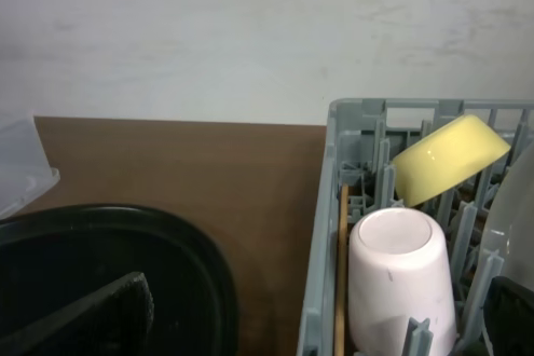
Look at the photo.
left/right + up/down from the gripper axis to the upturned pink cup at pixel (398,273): 0.046 m right; 0.068 m down
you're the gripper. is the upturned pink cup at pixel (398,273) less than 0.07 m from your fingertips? nope
